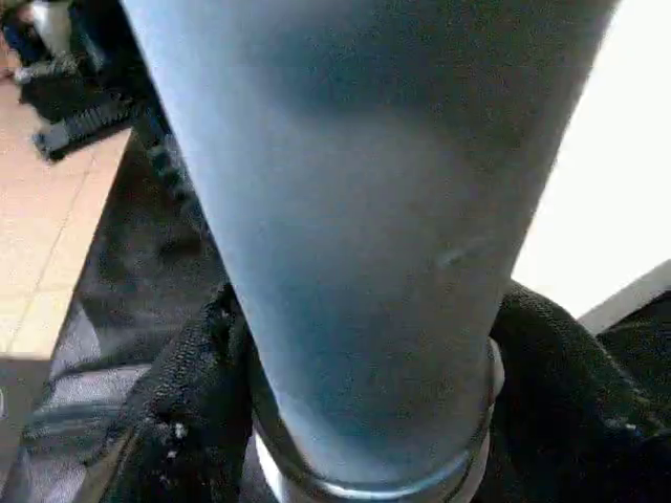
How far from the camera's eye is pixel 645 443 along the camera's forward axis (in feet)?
0.18

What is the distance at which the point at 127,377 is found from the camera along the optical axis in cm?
14.4

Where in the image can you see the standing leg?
[356, 210]

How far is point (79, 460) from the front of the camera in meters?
0.13

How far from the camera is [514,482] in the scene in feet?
0.38

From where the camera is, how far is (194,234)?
0.19 m
